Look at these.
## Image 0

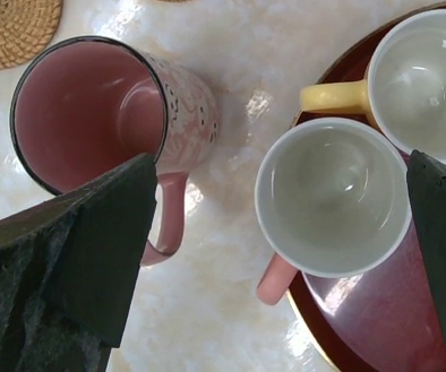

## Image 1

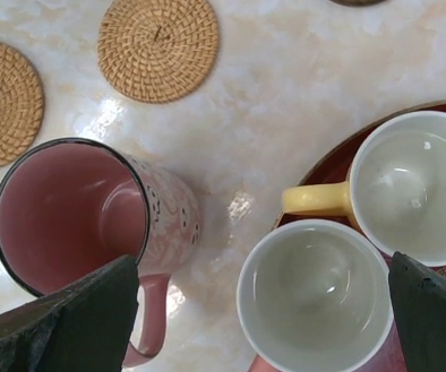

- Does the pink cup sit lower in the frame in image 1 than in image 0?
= yes
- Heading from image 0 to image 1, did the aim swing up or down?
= up
